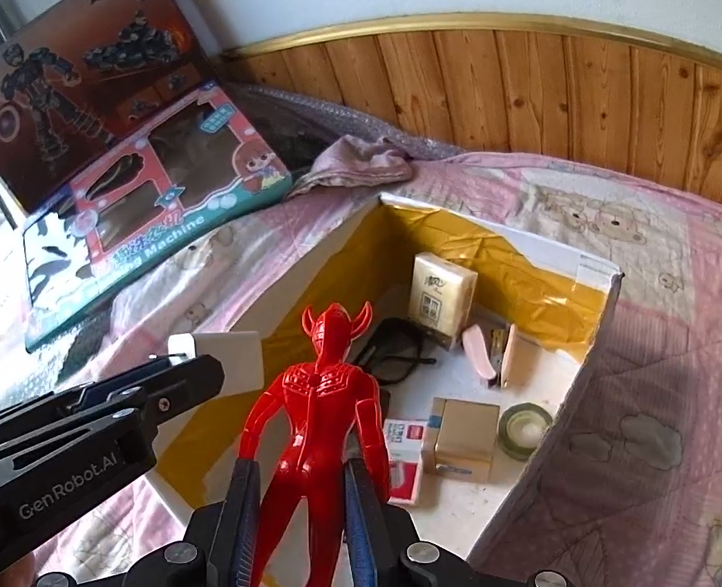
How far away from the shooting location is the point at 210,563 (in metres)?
0.066

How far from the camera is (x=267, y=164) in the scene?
588 mm

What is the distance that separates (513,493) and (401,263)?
0.287 metres

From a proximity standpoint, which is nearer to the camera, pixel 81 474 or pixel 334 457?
pixel 81 474

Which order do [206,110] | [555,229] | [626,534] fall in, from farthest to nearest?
[206,110] → [555,229] → [626,534]

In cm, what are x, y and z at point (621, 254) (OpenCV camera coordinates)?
(30.9, -5.7, 43.6)

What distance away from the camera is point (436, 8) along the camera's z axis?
1.633 feet

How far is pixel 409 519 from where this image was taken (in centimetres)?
8.8

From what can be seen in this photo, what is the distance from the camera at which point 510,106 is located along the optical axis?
55.3 cm

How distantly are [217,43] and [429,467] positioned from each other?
80.3cm

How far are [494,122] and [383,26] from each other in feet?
0.698

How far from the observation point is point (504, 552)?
25.3 cm

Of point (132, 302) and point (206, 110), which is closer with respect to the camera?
point (132, 302)

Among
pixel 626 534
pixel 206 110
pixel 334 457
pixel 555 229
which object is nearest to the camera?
pixel 334 457

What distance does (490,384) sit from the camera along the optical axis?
1.144 ft

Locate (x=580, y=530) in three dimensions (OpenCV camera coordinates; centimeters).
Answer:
(17.0, 16.3, 24.9)

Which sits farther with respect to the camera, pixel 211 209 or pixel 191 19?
pixel 191 19

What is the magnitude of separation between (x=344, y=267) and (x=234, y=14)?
581 mm

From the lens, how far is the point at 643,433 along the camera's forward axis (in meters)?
0.289

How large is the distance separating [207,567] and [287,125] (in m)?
0.747

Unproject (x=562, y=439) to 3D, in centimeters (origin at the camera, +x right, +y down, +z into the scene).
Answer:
(16.8, 11.0, 30.6)

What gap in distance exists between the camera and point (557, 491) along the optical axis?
10.89 inches

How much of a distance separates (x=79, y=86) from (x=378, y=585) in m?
0.836
